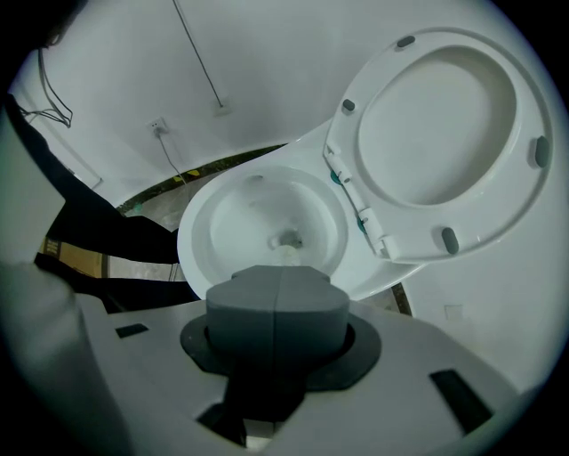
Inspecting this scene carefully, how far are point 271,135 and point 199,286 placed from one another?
880mm

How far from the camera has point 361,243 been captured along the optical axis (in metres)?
0.27

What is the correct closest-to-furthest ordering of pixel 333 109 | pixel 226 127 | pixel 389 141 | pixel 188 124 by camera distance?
pixel 389 141
pixel 188 124
pixel 226 127
pixel 333 109

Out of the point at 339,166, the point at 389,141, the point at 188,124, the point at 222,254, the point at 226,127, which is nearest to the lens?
the point at 389,141

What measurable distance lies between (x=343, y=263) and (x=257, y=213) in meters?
0.29

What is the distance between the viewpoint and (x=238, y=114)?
1.858 feet

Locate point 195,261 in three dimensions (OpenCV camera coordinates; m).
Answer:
(-0.178, 0.070, 0.235)

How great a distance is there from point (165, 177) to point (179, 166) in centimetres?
12.3

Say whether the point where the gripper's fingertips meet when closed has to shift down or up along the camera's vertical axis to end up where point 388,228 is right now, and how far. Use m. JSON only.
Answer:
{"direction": "up", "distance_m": 0.049}

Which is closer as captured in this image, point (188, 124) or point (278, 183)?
point (278, 183)

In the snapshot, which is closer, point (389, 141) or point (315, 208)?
point (389, 141)

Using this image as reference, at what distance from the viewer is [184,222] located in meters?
0.26

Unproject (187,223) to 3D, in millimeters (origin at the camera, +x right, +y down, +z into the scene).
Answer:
(-218, -7, 263)

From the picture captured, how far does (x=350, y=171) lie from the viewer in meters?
0.28

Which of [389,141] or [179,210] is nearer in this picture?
[389,141]

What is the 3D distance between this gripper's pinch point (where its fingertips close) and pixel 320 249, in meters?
0.28

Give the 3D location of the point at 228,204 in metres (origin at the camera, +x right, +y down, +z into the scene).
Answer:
(-0.161, -0.062, 0.365)

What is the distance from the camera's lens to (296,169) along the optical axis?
0.35 metres

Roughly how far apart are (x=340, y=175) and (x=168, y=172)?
0.94 meters

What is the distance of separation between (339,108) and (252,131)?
610 millimetres

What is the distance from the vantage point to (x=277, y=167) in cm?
34.7

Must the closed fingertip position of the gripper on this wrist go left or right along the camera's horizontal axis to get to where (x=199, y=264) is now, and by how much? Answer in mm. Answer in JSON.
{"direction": "left", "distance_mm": 168}

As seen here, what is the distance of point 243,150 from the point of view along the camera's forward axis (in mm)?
766

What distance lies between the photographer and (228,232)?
0.37 m

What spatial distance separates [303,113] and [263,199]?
0.70m

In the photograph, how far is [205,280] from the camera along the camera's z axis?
8.81 inches

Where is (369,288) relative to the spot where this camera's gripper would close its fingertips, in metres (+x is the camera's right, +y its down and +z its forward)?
(0.172, 0.067, 0.117)
